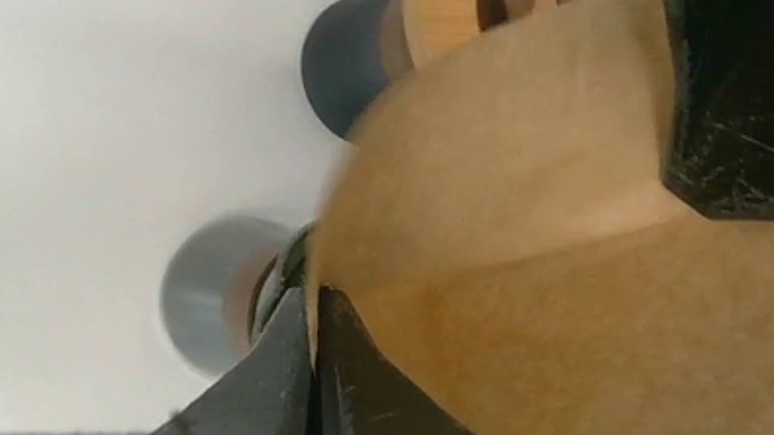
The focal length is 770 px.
Input: Q: lateral offset of the brown paper coffee filter seen at (506,241) from the end effector's fingertips. I need it in cm.
Output: right: 3.9 cm
